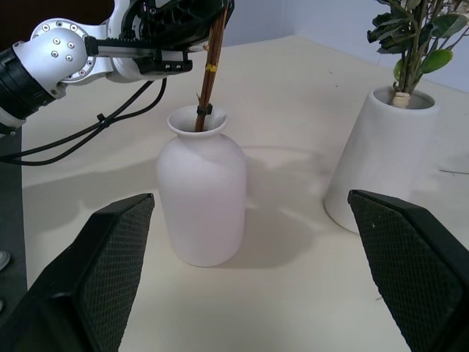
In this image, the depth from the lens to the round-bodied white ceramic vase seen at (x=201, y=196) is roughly 20.9 centimeters.
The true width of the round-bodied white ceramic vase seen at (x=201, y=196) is 6.8 centimeters.
